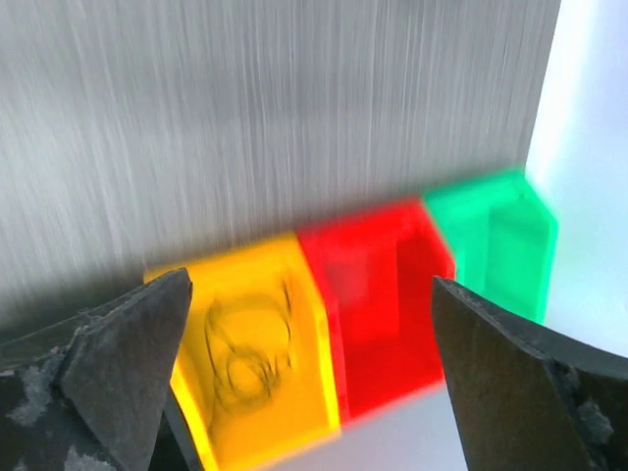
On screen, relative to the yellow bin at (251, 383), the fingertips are higher.
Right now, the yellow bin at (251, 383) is 29.5 centimeters from the gripper tips.
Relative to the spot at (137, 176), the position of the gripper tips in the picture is lower.
